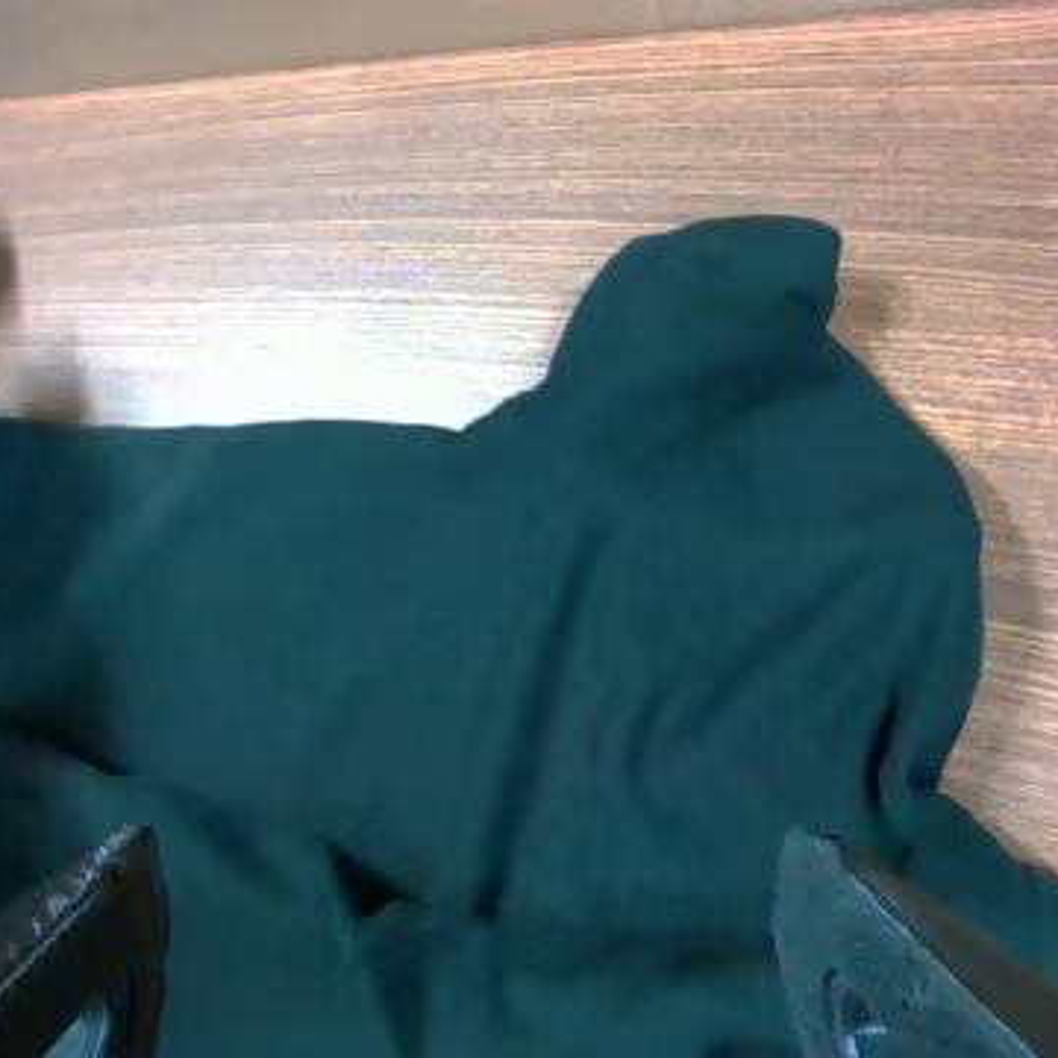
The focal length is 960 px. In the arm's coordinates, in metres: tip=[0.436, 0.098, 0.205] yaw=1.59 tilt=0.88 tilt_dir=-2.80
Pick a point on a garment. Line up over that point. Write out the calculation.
Garment: at (474, 674)
Where the gripper would land: (763, 906)
Gap right in the image ~ -0.094 m
Gap up in the image ~ 0.078 m
Image right, in the arm's axes = (cos(yaw), sin(yaw)) = (cos(1.59), sin(1.59)) = (-0.019, 1.000)
Image up, in the arm's axes = (-sin(yaw), cos(yaw)) = (-1.000, -0.019)
Move = gap right * image right + gap up * image up = -0.094 * (-0.019, 1.000) + 0.078 * (-1.000, -0.019) = (-0.076, -0.095) m
Goal = tip + move = (0.436, 0.098) + (-0.076, -0.095) = (0.360, 0.003) m
Length of the move = sqrt((-0.076)**2 + (-0.095)**2) = 0.122 m
Lined up already (within 0.02 m)? 0.122 >= 0.02, so no
